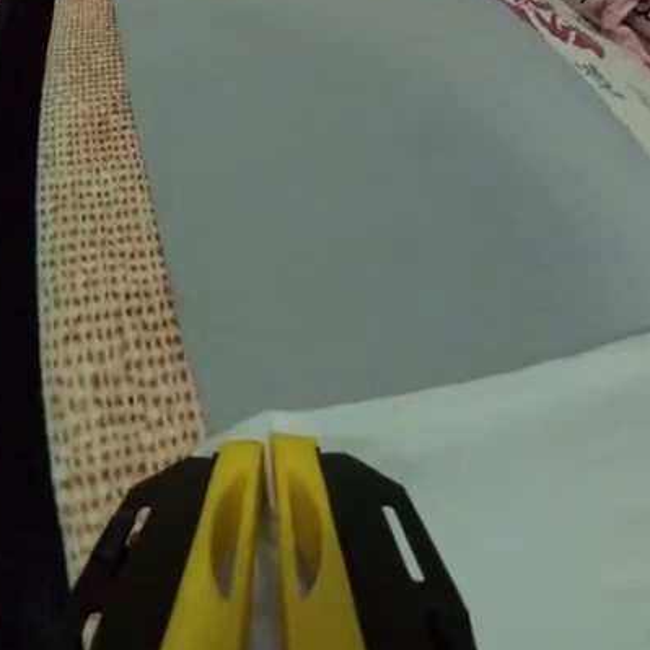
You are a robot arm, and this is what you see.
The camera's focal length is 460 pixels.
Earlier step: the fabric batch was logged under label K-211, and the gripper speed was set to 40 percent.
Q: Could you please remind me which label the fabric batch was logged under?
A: Label K-211
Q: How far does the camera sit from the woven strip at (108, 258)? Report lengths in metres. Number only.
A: 0.287
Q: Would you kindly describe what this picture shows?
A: A yellow-and-black gripper is over a pale white cloth, with a smooth grey surface beyond it, a coarse beige weave on the left and patterned fabric in the top right corner.
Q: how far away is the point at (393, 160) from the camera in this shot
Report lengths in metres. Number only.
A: 0.376
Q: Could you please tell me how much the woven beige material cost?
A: I'm sorry, but its price can't be told from a photo.
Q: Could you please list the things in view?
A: Grey and white fabric, woven beige material, patterned fabric, yellow-and-black gripper
